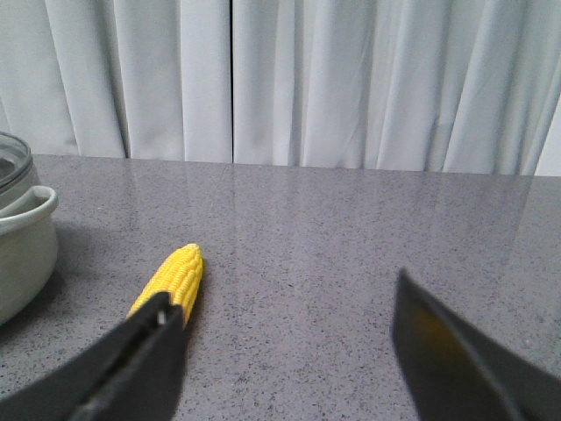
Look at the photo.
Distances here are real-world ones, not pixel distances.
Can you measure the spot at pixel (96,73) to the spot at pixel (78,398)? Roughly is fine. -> approximately 76 cm
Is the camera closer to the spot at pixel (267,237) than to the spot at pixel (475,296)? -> nope
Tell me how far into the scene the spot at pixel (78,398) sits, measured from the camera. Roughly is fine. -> approximately 7 cm
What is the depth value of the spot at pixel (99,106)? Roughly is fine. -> approximately 76 cm
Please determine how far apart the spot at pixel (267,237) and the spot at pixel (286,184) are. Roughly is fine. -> approximately 17 cm
